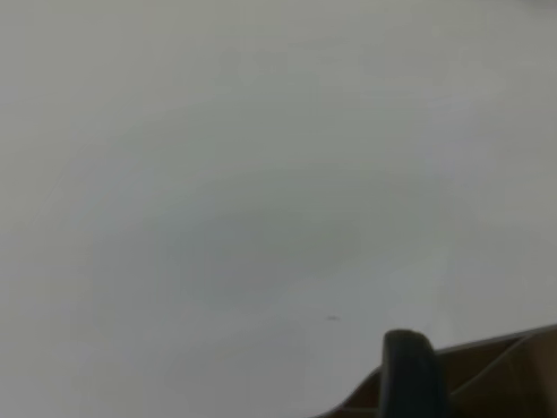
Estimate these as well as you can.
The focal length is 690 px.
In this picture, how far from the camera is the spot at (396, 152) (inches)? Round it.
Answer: approximately 21 inches
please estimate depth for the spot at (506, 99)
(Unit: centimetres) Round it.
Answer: approximately 54 centimetres
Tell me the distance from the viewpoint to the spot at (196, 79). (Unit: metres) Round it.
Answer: approximately 0.56 metres
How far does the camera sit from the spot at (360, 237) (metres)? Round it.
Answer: approximately 0.49 metres
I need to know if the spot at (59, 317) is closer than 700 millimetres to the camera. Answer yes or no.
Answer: yes
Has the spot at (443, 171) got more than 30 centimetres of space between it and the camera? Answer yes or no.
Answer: yes
